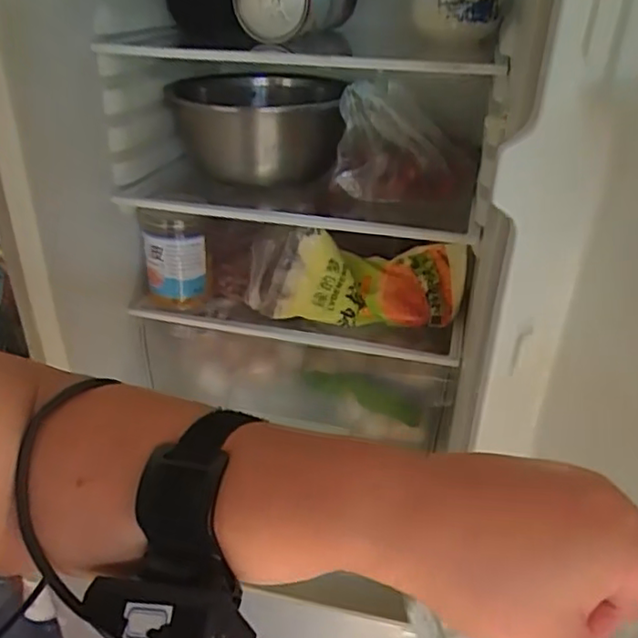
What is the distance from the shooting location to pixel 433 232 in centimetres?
63.4

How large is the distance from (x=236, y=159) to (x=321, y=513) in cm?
56.6

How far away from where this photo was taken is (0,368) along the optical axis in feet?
0.984

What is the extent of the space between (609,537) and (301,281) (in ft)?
1.833

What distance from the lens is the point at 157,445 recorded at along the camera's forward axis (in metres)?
0.270

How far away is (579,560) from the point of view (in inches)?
8.01

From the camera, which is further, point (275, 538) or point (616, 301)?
point (616, 301)

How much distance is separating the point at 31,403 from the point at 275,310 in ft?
1.542

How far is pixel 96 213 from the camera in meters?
0.700

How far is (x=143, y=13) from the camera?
686 mm

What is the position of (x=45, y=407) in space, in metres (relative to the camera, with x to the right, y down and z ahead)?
(-0.132, 0.043, 0.296)

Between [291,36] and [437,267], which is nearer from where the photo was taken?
[291,36]

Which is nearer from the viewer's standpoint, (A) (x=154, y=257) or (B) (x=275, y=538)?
(B) (x=275, y=538)

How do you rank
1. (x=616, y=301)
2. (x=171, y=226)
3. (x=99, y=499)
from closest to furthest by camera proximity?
(x=99, y=499) → (x=616, y=301) → (x=171, y=226)

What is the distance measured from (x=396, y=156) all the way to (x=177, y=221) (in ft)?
0.853

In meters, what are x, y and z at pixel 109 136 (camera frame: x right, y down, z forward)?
(-0.233, -0.203, 0.688)

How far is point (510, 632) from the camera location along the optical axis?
0.667 ft

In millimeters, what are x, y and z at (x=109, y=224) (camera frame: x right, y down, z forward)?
(-241, -109, 711)

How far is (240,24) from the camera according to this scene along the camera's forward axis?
2.266ft

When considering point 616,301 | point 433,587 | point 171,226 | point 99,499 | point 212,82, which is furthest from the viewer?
point 212,82

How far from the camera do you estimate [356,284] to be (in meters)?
0.771

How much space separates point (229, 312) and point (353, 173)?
0.255 meters

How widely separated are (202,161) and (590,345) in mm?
486
